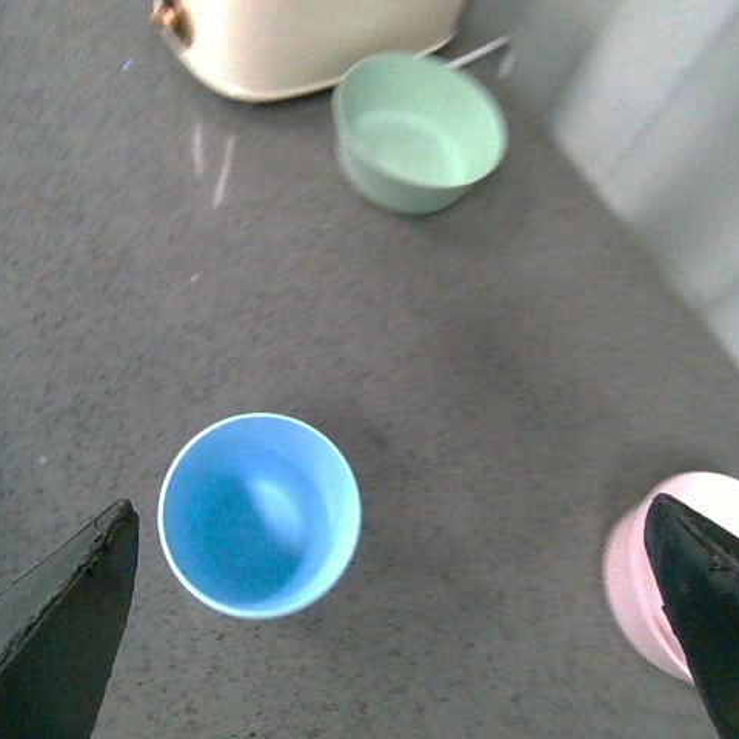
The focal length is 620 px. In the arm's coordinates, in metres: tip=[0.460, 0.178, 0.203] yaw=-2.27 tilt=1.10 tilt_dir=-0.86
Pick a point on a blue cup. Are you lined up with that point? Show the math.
Blue cup: at (257, 508)
Spot straight below the gripper: (201, 666)
Gap right in the picture ~ 0.019 m
Gap up in the picture ~ 0.076 m
Picture right, in the arm's axes = (cos(yaw), sin(yaw)) = (cos(-2.27), sin(-2.27)) = (-0.644, -0.765)
Picture up, in the arm's axes = (-sin(yaw), cos(yaw)) = (0.765, -0.644)
Move = gap right * picture right + gap up * picture up = 0.019 * (-0.644, -0.765) + 0.076 * (0.765, -0.644) = (0.046, -0.063) m
Goal = tip + move = (0.460, 0.178) + (0.046, -0.063) = (0.506, 0.115) m
Distance to move = sqrt(0.046**2 + (-0.063)**2) = 0.078 m
Lined up (within 0.02 m)? 0.078 >= 0.02, so no
